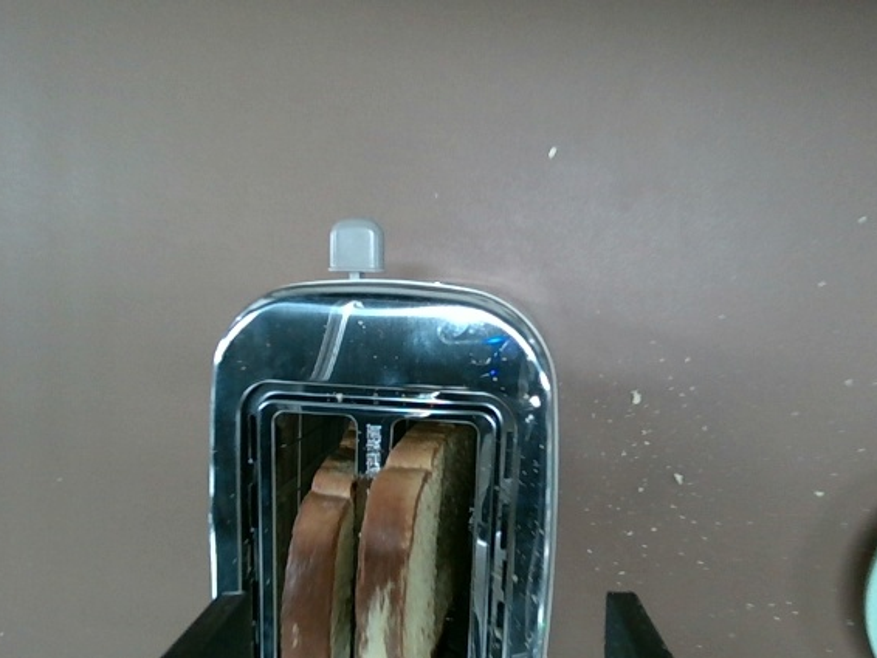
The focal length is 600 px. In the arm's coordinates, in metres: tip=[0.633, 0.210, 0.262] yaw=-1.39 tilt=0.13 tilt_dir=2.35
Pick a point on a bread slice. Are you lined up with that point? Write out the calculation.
Bread slice: at (412, 534)
Going straight down, the gripper lands at: (471, 475)
Gap right in the image ≈ -0.016 m
Gap up in the image ≈ -0.002 m
Image right, in the arm's axes = (cos(yaw), sin(yaw)) = (cos(-1.39), sin(-1.39)) = (0.180, -0.984)
Image up, in the arm's axes = (-sin(yaw), cos(yaw)) = (0.984, 0.180)
Move = gap right * image right + gap up * image up = -0.016 * (0.180, -0.984) + (-0.002) * (0.984, 0.180) = (-0.005, 0.015) m
Target = tip + move = (0.633, 0.210) + (-0.005, 0.015) = (0.628, 0.225) m
Length of the move = sqrt((-0.005)^2 + 0.015^2) = 0.016 m
Lined up (within 0.02 m)? 0.016 < 0.02, so yes
